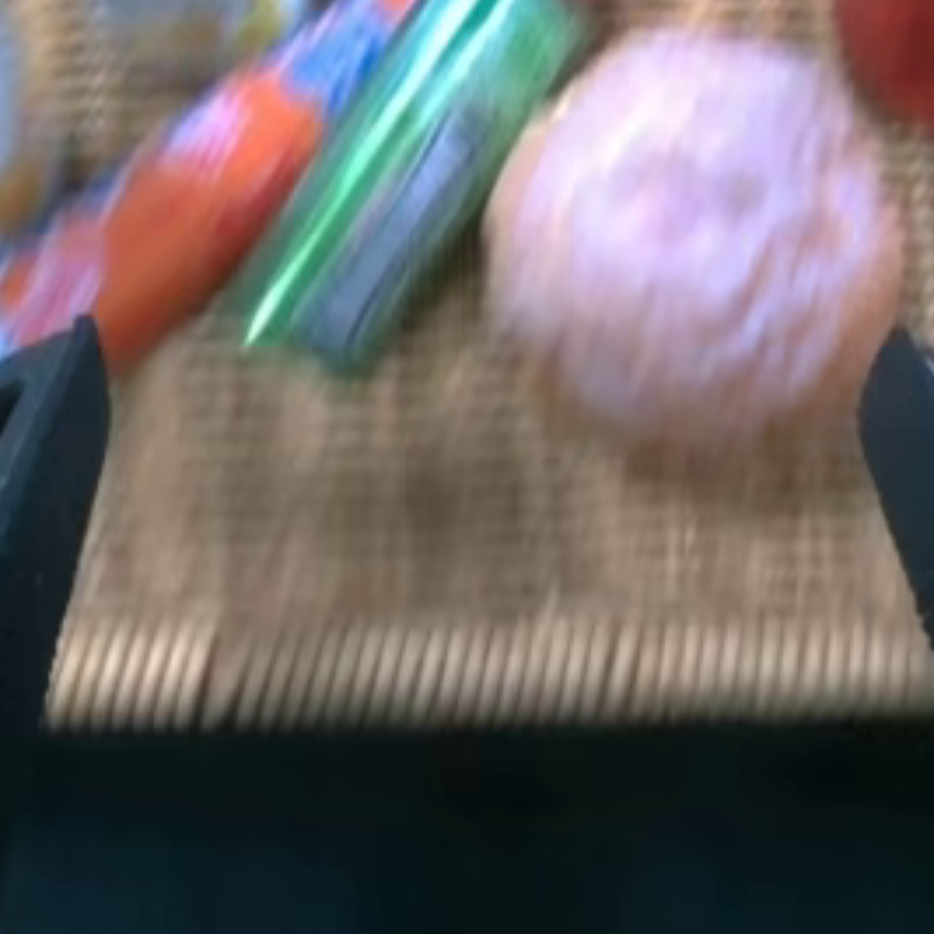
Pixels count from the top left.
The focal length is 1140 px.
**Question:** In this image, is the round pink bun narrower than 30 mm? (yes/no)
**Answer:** No

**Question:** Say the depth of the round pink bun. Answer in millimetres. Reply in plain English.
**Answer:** About 179 mm.

